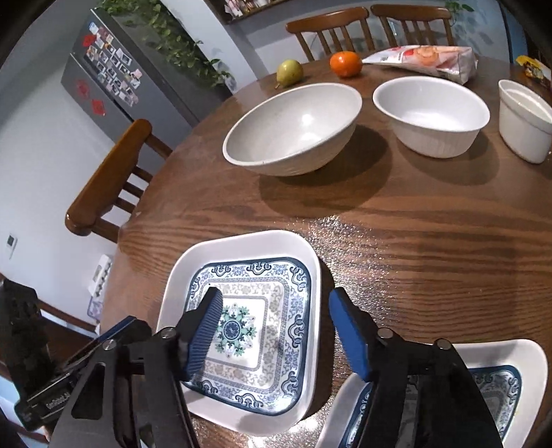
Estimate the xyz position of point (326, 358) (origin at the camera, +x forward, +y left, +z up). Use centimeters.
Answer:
(11.1, -3.1, -8.2)

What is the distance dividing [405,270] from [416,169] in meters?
0.094

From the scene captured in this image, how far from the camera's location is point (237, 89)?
1233 mm

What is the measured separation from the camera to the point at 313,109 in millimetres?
217

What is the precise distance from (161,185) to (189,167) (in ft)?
0.266

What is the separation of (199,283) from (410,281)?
0.576 feet

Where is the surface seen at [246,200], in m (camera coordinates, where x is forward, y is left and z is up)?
(0.229, 0.032, 0.026)

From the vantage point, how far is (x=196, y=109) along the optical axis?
1.082 m

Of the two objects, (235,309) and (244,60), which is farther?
(244,60)

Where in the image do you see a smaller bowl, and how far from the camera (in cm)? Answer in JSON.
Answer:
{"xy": [431, 115], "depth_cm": 16.6}

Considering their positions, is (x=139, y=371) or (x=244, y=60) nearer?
(x=139, y=371)

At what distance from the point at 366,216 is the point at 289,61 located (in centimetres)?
39.2

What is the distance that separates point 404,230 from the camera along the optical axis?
0.439 ft

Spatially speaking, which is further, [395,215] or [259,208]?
[259,208]

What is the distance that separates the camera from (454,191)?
5.02 inches

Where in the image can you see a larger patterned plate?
(504,377)

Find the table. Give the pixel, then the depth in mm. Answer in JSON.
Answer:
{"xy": [434, 241], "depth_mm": 119}

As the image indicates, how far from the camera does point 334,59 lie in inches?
11.48

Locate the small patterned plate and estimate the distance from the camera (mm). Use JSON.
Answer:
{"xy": [249, 324], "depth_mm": 145}

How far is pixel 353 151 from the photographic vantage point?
200 mm

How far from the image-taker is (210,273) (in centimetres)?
19.0

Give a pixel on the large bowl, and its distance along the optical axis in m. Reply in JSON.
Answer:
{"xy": [295, 129], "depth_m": 0.233}
